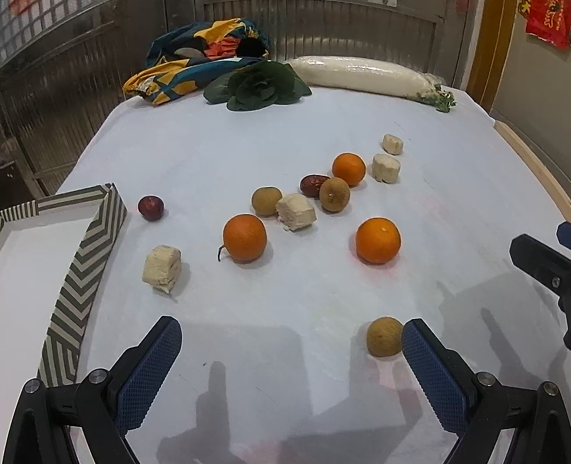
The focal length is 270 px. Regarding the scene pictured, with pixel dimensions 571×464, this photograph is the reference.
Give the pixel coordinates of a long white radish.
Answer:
(360, 76)

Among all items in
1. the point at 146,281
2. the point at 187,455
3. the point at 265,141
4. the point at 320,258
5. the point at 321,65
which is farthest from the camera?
the point at 321,65

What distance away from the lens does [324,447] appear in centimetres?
10.8

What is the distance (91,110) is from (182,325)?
845mm

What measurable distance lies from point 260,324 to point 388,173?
0.624 feet

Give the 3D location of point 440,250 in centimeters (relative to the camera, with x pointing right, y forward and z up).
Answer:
(13.1, 20.1, -1.4)

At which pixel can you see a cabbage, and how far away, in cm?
(256, 87), 40.0 cm

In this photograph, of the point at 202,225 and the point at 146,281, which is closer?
the point at 146,281

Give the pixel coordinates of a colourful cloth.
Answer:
[189, 58]

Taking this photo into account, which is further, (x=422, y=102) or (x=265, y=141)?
(x=422, y=102)

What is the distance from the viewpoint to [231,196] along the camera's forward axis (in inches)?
9.62

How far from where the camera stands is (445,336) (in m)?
0.150

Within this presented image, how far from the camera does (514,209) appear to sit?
0.801 ft

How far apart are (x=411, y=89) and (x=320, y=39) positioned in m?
0.288

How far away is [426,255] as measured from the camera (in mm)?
197

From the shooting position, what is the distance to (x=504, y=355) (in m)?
0.133

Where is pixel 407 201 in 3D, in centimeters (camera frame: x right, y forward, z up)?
(11.7, 24.1, 3.0)

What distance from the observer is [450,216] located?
0.230 meters

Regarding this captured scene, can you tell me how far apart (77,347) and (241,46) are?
2.008ft

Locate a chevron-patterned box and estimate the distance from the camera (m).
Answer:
(88, 260), 0.165 m

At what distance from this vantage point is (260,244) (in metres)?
0.184
